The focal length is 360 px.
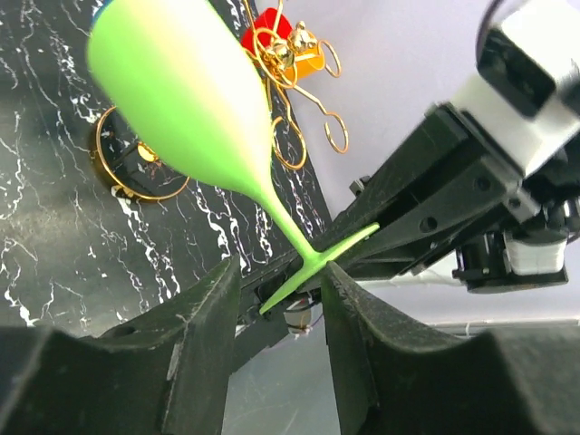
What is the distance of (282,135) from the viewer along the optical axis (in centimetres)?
85.0

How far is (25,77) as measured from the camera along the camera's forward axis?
0.451 meters

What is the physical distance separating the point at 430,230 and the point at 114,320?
429mm

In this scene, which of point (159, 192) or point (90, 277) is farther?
point (159, 192)

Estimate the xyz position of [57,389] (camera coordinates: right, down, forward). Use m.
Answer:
(-0.023, 0.017, 0.036)

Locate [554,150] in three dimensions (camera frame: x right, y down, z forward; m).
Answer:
(0.137, -0.035, 0.177)

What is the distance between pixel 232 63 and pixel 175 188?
427 millimetres

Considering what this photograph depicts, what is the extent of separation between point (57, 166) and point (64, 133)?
49 mm

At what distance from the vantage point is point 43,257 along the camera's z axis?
0.420 meters

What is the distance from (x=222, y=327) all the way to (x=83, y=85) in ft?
1.755

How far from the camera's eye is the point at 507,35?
15.3cm

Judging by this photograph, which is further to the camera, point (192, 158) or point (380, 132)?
point (380, 132)

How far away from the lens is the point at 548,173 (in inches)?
9.12

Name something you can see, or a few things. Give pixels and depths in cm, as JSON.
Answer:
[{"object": "bowl", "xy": [192, 100], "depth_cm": 16.9}]

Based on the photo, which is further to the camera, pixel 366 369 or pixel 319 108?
pixel 319 108

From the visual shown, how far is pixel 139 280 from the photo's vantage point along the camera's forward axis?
0.504 m

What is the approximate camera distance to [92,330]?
444 mm

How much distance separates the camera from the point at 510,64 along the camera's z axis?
16.4 cm
